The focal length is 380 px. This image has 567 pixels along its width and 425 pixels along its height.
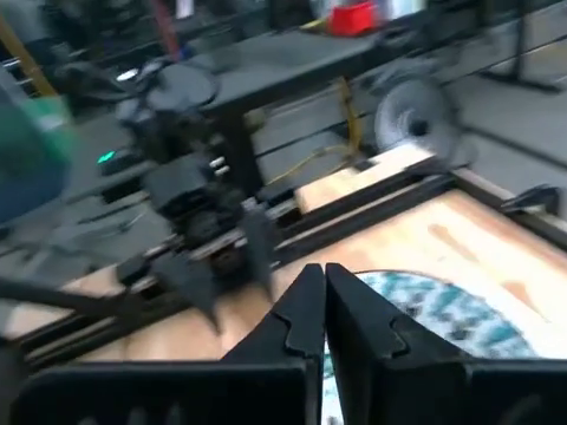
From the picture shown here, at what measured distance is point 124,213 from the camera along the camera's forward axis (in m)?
2.609

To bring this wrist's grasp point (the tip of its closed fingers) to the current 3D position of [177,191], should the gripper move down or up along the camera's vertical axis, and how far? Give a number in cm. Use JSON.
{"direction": "up", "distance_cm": 3.6}

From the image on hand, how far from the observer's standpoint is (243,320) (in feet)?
1.612

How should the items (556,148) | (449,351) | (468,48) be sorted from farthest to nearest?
1. (468,48)
2. (556,148)
3. (449,351)

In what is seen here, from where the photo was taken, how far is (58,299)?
1.543 feet

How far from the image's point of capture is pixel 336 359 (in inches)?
3.47

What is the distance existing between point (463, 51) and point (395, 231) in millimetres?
3982

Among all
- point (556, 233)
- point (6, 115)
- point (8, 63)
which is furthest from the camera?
point (8, 63)

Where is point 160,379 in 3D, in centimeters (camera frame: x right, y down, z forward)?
(-1.1, 1.5, 3.5)

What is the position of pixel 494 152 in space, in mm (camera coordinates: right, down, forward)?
(1235, -349, 2206)

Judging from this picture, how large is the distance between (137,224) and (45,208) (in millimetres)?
674

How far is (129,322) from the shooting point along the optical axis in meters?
0.538

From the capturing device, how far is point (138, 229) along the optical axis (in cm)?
237.7

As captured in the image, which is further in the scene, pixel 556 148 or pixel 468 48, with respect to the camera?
pixel 468 48

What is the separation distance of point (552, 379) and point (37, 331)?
2.162 feet

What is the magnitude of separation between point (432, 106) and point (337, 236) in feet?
5.477

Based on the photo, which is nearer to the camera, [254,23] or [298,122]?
[254,23]

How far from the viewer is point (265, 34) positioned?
147.7 cm

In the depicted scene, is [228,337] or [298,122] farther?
[298,122]

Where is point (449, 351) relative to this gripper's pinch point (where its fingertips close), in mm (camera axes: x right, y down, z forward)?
(13, 3, -50)

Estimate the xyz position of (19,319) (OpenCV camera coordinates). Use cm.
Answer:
(-41.1, 16.7, 59.8)

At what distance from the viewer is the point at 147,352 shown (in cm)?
49.7

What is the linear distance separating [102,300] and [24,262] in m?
2.308

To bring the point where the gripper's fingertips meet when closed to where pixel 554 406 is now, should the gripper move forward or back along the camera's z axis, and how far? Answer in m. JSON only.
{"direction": "back", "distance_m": 0.073}

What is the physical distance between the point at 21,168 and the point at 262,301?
248.9cm

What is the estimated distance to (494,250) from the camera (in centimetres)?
47.2

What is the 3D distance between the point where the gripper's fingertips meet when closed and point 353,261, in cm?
43.0
